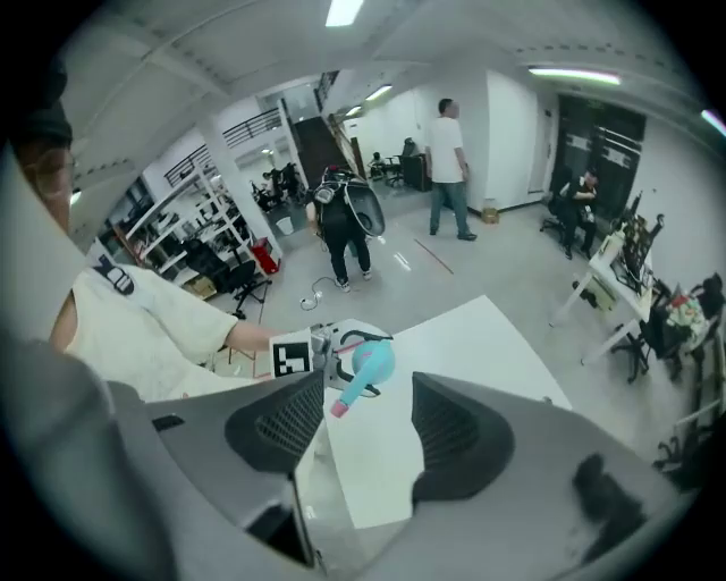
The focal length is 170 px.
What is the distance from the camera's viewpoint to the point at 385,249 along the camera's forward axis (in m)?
2.439

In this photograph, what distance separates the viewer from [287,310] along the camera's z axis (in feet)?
6.402

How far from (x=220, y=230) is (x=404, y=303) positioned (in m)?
2.624

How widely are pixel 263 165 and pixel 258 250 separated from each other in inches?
140.58

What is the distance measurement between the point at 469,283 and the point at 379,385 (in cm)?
168.2

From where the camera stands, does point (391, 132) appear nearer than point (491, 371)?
No

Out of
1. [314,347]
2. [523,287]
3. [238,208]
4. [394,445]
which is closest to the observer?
[314,347]

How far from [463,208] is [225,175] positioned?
11.448ft

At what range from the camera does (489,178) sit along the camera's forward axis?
2155 mm

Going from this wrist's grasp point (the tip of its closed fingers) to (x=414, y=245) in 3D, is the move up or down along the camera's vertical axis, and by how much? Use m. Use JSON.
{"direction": "up", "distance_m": 0.710}

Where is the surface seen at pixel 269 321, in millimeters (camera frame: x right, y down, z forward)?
(-1178, 369, 1875)

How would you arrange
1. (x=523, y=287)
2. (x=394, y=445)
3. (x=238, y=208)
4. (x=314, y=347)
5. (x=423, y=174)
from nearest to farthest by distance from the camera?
(x=314, y=347) → (x=394, y=445) → (x=523, y=287) → (x=238, y=208) → (x=423, y=174)

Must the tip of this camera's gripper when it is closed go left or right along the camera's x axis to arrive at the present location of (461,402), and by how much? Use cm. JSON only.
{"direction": "right", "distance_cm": 4.4}

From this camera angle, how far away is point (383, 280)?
201.4cm

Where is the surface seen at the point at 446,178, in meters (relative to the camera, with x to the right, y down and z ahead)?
(1.004, -1.431, 1.835)

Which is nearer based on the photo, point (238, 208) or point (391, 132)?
point (238, 208)

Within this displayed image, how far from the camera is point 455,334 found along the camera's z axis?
62.8 centimetres

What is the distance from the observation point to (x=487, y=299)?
27.58 inches

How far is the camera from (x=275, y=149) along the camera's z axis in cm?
357.5

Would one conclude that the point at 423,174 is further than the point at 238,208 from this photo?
Yes

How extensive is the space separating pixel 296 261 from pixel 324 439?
8.560 feet

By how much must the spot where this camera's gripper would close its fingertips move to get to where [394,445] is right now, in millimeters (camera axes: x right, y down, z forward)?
(89, 419, 307)

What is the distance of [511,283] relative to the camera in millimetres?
1633

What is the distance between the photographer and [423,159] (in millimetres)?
2797

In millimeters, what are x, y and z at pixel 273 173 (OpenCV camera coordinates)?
(-2606, -3293, 3862)

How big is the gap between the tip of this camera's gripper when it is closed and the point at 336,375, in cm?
19.1

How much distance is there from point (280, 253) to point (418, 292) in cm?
237.3
